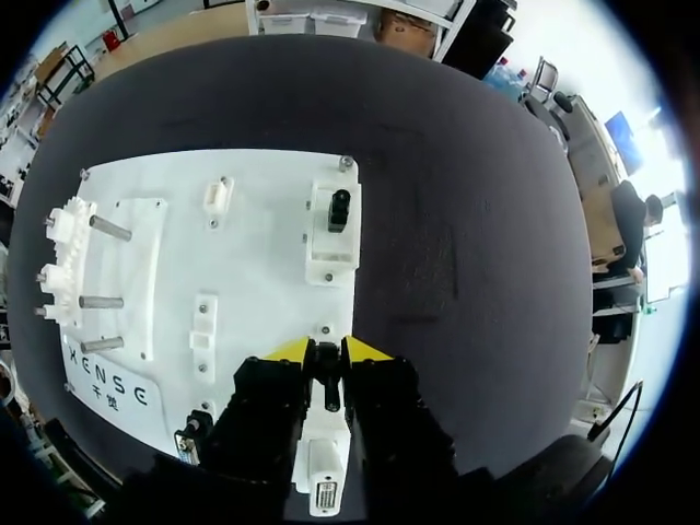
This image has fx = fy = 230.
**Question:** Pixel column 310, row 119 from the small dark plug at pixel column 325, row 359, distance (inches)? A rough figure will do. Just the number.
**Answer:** 7

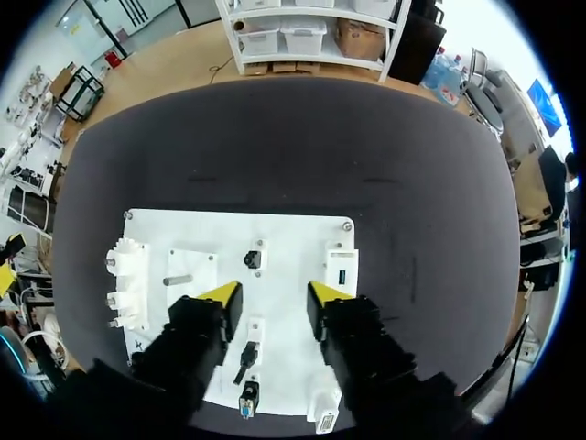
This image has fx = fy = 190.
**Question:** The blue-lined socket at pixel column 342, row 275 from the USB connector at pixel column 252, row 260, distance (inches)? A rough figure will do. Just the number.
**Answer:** 3

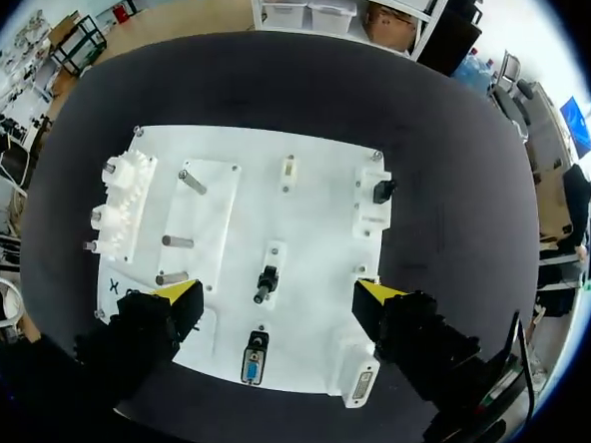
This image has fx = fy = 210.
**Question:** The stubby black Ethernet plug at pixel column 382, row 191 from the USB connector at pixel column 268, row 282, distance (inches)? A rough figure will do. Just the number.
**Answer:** 4

